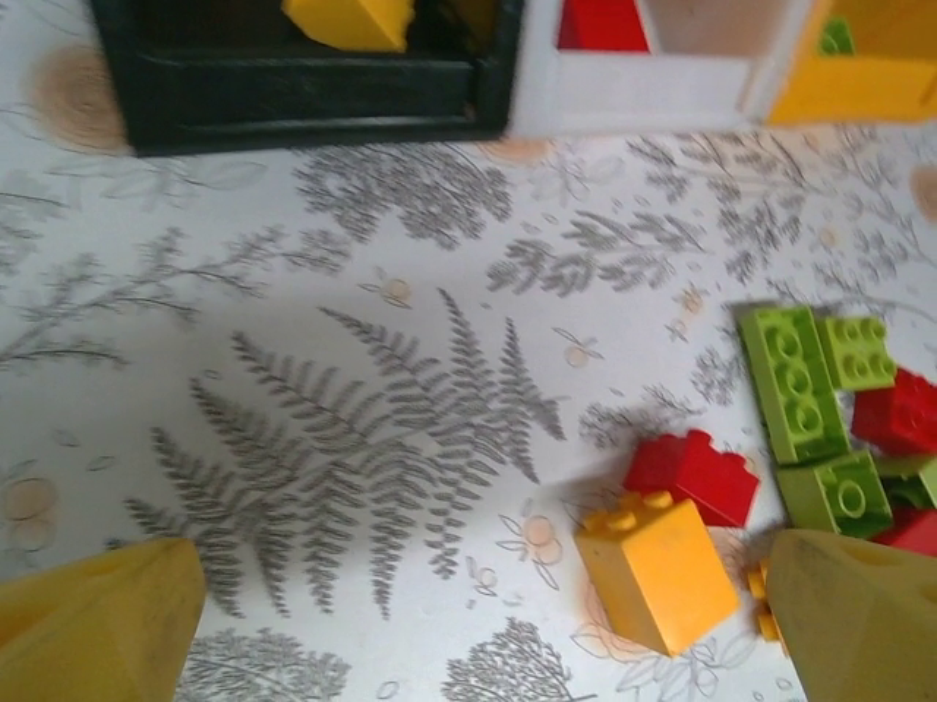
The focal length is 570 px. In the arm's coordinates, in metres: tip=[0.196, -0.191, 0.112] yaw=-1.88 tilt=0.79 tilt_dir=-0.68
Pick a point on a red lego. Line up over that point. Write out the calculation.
Red lego: at (684, 467)
Where the gripper would land: (379, 537)
Offset right in the picture ≈ 0.096 m
Offset up in the picture ≈ 0.021 m
Picture right, in the arm's axes = (cos(yaw), sin(yaw)) = (cos(-1.88), sin(-1.88)) = (-0.304, -0.953)
Picture up, in the arm's axes = (-sin(yaw), cos(yaw)) = (0.953, -0.304)
Move = offset right · picture right + offset up · picture up = 0.096 · (-0.304, -0.953) + 0.021 · (0.953, -0.304) = (-0.009, -0.098) m
Goal = tip + move = (0.196, -0.191) + (-0.009, -0.098) = (0.187, -0.289) m
Length of the move = √((-0.009)² + (-0.098)²) = 0.098 m
Lined up before the move (within 0.02 m)? 0.098 ≥ 0.02, so no
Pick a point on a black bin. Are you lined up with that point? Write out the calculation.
Black bin: at (213, 73)
Where the gripper would land: (379, 537)
Offset right in the picture ≈ -0.058 m
Offset up in the picture ≈ 0.126 m
Picture right, in the arm's axes = (cos(yaw), sin(yaw)) = (cos(-1.88), sin(-1.88)) = (-0.304, -0.953)
Picture up, in the arm's axes = (-sin(yaw), cos(yaw)) = (0.953, -0.304)
Move = offset right · picture right + offset up · picture up = -0.058 · (-0.304, -0.953) + 0.126 · (0.953, -0.304) = (0.138, 0.017) m
Goal = tip + move = (0.196, -0.191) + (0.138, 0.017) = (0.334, -0.174) m
Length of the move = √(0.138² + 0.017²) = 0.139 m
Lined up (within 0.02 m)? 0.139 ≥ 0.02, so no
